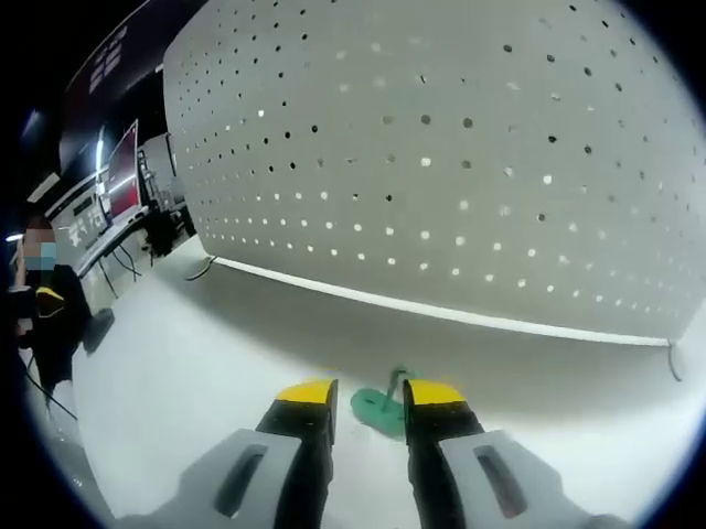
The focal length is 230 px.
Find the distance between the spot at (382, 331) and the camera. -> The distance between the lens and the spot at (382, 331) is 189 mm.
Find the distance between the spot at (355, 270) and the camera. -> The distance between the lens and the spot at (355, 270) is 203 mm.
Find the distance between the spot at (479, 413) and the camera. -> The distance between the lens and the spot at (479, 413) is 119 mm.
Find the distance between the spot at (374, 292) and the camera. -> The distance between the lens and the spot at (374, 292) is 209 mm.
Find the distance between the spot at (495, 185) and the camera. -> The distance between the lens and the spot at (495, 185) is 117 mm.
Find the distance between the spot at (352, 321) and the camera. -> The distance between the lens and the spot at (352, 321) is 201 mm.
